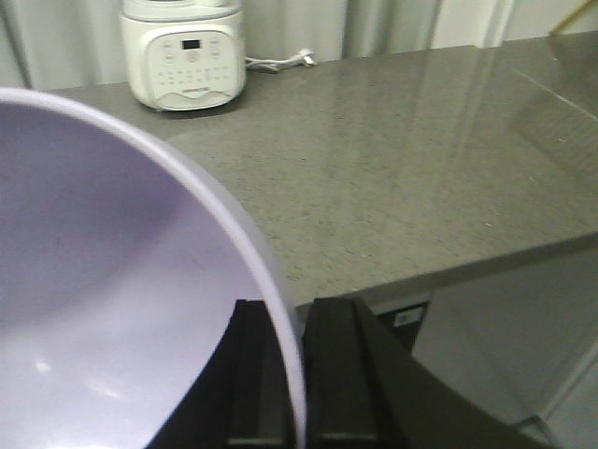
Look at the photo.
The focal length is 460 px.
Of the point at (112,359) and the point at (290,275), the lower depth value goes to the point at (112,359).
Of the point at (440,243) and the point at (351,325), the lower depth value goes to the point at (351,325).
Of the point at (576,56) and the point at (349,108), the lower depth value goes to the point at (349,108).
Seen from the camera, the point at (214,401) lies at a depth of 7.9 cm.
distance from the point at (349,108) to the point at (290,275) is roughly 43.9 cm
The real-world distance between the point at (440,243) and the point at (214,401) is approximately 55.7 cm.
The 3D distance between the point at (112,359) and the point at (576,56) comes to 125.0 cm.
